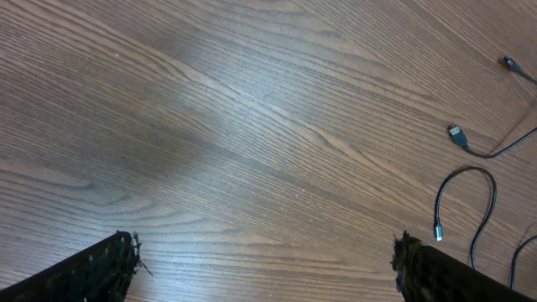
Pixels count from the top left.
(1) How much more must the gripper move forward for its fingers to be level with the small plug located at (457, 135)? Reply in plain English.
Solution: 32.3cm.
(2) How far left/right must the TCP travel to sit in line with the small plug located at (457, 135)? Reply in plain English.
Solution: About 29.6cm right.
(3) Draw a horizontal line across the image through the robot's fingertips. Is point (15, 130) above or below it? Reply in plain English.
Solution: Point (15, 130) appears above the robot's fingertips in the image.
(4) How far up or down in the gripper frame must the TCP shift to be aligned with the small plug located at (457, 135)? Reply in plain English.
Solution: It's 9.2cm down.
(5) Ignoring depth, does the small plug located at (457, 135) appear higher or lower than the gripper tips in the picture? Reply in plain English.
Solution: The small plug located at (457, 135) is higher in the picture.
